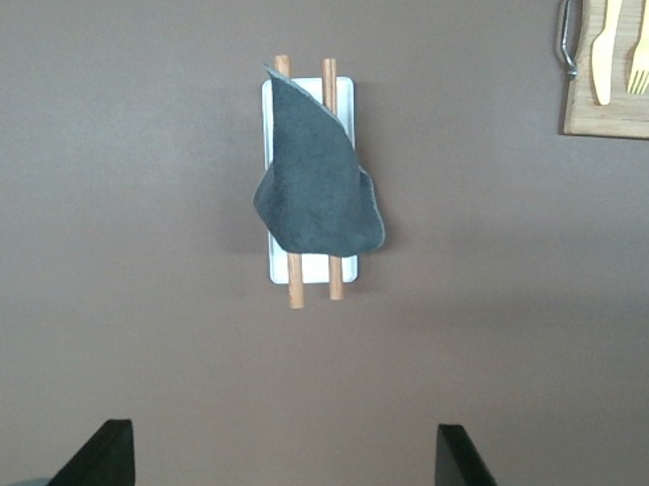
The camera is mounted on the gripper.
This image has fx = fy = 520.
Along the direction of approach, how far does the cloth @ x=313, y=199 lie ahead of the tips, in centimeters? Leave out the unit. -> 34.0
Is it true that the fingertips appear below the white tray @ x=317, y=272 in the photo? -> yes
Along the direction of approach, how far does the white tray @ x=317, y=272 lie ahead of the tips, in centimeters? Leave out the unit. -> 44.8
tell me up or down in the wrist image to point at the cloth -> up
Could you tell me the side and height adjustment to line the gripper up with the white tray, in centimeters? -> right by 0.7 and up by 0.7
